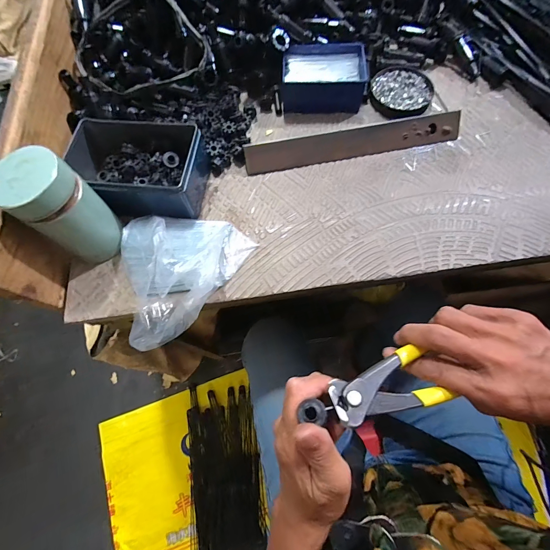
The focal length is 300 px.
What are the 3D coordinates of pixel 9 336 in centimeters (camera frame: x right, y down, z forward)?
(-104.9, 24.2, 117.6)

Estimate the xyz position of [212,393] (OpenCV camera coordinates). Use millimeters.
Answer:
(-215, 409, 1028)

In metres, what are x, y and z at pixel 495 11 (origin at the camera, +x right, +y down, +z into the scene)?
(0.333, -0.397, 0.448)

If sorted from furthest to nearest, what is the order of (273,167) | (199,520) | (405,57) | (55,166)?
(199,520) → (405,57) → (273,167) → (55,166)

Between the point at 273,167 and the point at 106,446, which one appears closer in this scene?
the point at 273,167

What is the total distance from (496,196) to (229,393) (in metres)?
0.95

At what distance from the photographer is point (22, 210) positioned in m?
0.26

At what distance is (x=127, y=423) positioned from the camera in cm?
100.9

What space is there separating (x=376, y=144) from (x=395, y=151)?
2.8 centimetres

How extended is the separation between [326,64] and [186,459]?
1.12 meters

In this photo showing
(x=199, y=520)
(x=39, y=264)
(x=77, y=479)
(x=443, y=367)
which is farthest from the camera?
(x=77, y=479)

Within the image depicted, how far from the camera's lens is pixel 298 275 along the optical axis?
339mm

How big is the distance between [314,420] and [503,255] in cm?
30.5

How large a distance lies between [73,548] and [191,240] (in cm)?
124.2

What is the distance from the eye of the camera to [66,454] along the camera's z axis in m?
1.08

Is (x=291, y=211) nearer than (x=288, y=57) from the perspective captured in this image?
Yes

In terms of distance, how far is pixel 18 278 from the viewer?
28.9 cm

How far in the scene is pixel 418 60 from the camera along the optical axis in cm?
44.4

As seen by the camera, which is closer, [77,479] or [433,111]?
[433,111]

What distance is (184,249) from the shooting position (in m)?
0.33

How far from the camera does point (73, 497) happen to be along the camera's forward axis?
1.03 meters

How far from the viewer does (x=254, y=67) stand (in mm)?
431

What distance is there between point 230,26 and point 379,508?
0.66 metres
